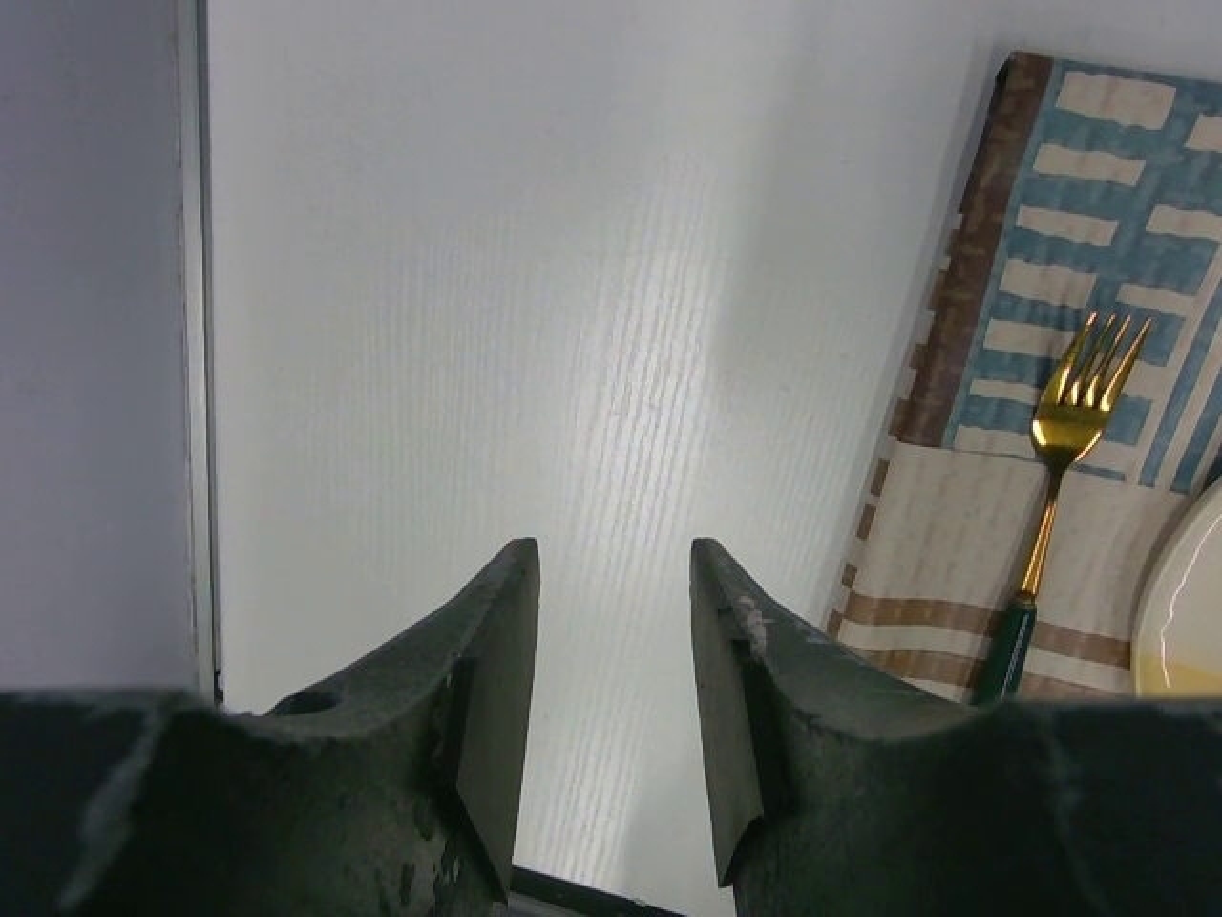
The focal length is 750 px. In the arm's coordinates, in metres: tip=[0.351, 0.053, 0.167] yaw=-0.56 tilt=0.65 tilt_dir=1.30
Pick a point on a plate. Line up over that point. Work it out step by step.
Plate: pixel (1177, 639)
Going straight down, the gripper lands at: (698, 408)
Gap right in the image ≈ 0.180 m
Gap up in the image ≈ -0.080 m
Image right, in the arm's axes = (cos(yaw), sin(yaw)) = (cos(-0.56), sin(-0.56)) = (0.847, -0.531)
Image up, in the arm's axes = (-sin(yaw), cos(yaw)) = (0.531, 0.847)
Move = gap right × image right + gap up × image up = 0.180 × (0.847, -0.531) + (-0.080) × (0.531, 0.847) = (0.110, -0.163) m
Goal = tip + move = (0.351, 0.053) + (0.110, -0.163) = (0.461, -0.110) m
Length of the move = √(0.110² + (-0.163)²) = 0.197 m
Lined up before moving (within 0.02 m)? 0.197 ≥ 0.02, so no
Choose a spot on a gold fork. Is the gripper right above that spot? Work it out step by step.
Gold fork: pixel (1079, 396)
Going straight down, the gripper lands at: (698, 408)
Gap right in the image ≈ 0.135 m
Gap up in the image ≈ 0.009 m
Image right, in the arm's axes = (cos(yaw), sin(yaw)) = (cos(-0.56), sin(-0.56)) = (0.847, -0.531)
Image up, in the arm's axes = (-sin(yaw), cos(yaw)) = (0.531, 0.847)
Move = gap right × image right + gap up × image up = 0.135 × (0.847, -0.531) + 0.009 × (0.531, 0.847) = (0.119, -0.064) m
Goal = tip + move = (0.351, 0.053) + (0.119, -0.064) = (0.470, -0.011) m
Length of the move = √(0.119² + (-0.064)²) = 0.135 m
Lined up (within 0.02 m)? 0.135 ≥ 0.02, so no
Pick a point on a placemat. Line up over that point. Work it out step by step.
Placemat: pixel (1093, 199)
Going straight down, the gripper lands at: (698, 408)
Gap right in the image ≈ 0.128 m
Gap up in the image ≈ 0.074 m
Image right, in the arm's axes = (cos(yaw), sin(yaw)) = (cos(-0.56), sin(-0.56)) = (0.847, -0.531)
Image up, in the arm's axes = (-sin(yaw), cos(yaw)) = (0.531, 0.847)
Move = gap right × image right + gap up × image up = 0.128 × (0.847, -0.531) + 0.074 × (0.531, 0.847) = (0.148, -0.005) m
Goal = tip + move = (0.351, 0.053) + (0.148, -0.005) = (0.499, 0.048) m
Length of the move = √(0.148² + (-0.005)²) = 0.148 m
Lined up before moving (within 0.02 m)? 0.148 ≥ 0.02, so no
